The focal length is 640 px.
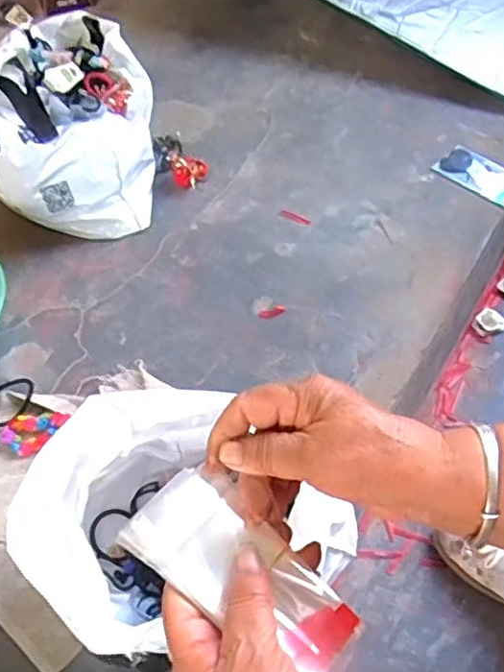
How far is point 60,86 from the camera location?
0.961 metres

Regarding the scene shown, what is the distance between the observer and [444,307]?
824mm

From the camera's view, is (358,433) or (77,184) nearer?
(358,433)

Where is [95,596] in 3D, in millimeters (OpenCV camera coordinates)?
(-128, 215, 544)

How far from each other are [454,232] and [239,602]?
72.2 centimetres

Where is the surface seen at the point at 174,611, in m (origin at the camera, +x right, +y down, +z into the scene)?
(-0.038, 0.136, 0.324)

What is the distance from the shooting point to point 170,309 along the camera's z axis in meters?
0.867

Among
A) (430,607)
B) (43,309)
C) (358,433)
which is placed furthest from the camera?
(43,309)

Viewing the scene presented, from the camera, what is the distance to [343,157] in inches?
40.41

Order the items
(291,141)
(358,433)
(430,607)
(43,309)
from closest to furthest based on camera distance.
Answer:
(358,433), (430,607), (43,309), (291,141)

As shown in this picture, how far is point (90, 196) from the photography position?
0.923 metres

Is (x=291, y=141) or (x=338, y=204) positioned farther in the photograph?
(x=291, y=141)

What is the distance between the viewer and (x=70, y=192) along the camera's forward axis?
91.3 cm

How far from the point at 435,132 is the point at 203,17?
627mm

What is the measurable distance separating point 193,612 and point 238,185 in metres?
0.780

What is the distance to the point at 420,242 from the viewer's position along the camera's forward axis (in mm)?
902

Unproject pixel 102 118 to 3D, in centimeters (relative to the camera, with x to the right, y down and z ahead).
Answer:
(-21.6, -31.7, 95.4)

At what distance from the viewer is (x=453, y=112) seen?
3.493ft

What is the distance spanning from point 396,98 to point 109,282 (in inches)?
23.98

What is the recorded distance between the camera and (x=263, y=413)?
34.6 cm

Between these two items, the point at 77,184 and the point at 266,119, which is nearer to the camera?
the point at 77,184

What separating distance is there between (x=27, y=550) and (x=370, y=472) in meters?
0.352

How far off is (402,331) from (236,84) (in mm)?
642
